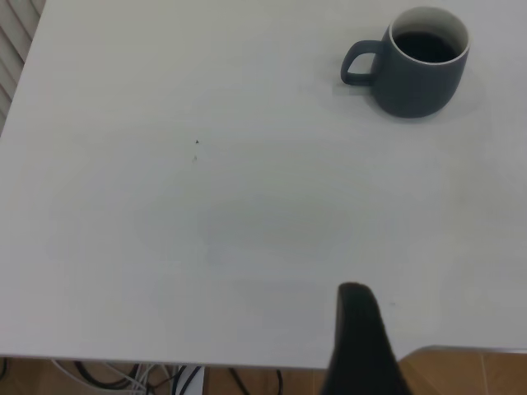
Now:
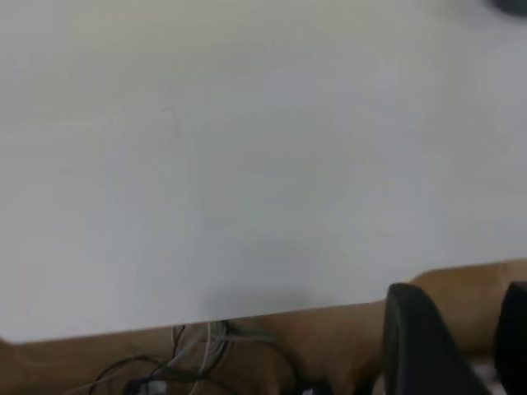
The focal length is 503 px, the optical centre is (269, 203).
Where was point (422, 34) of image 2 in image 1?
[443, 125]
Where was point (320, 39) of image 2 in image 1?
[347, 113]
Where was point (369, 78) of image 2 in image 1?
[388, 153]
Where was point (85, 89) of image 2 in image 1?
[115, 116]
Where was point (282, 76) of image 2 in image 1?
[305, 137]
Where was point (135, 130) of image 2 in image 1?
[153, 159]
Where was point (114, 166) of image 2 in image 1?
[123, 187]
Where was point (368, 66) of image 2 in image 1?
[389, 142]
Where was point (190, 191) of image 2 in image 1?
[193, 223]
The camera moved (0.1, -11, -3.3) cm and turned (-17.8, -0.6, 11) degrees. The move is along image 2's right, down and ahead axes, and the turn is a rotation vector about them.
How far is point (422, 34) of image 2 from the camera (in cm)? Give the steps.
Same point in image 1: (443, 125)
Lens distortion: small
With the camera's turn undone = (443, 125) rotated by (17.8, 0.6, -11) degrees = (433, -87)
Shift in y = -87 − 34 = -121 px
Pixels from centre = -87 − 203 = -290 px
Depth = (focal length × move down − pixels from centre × move ahead) / shift = (503 × (-11) − (-290) × (-3.3)) / (-121) = (-5533 − 957) / (-121) = -6490 / (-121) = 53.6 cm
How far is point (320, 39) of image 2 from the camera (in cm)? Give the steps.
Same point in image 1: (347, 113)
Lens distortion: small
With the camera's turn undone = (347, 113) rotated by (17.8, 0.6, -11) degrees = (325, -79)
Shift in y = -79 − 39 = -118 px
Pixels from centre = -79 − 203 = -282 px
Depth = (focal length × move down − pixels from centre × move ahead) / shift = (503 × (-11) − (-282) × (-3.3)) / (-118) = (-5533 − 930.6) / (-118) = -6463.6 / (-118) = 54.8 cm
